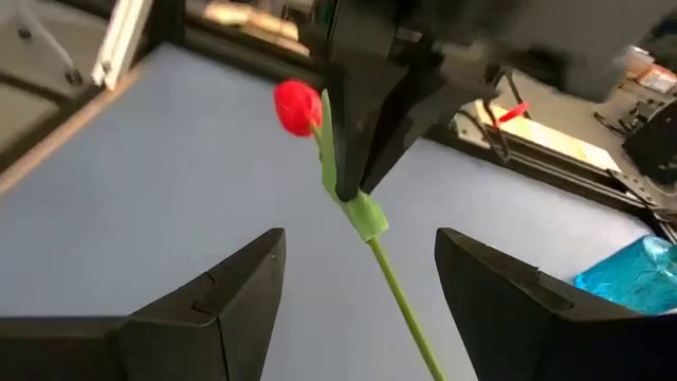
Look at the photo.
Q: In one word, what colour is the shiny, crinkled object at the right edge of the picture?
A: Blue
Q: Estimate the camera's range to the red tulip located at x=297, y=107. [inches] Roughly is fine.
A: 7 inches
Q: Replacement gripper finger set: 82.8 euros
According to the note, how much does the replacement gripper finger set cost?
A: It costs 82.8 euros.
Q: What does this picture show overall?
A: A dark gripper holds an artificial-looking red flower by its green stem above a pale grey-blue surface, with the jaws of another gripper in the foreground.
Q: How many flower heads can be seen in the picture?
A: Just one
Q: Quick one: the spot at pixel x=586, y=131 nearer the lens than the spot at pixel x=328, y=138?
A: No
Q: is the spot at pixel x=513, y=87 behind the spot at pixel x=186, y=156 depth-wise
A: Yes
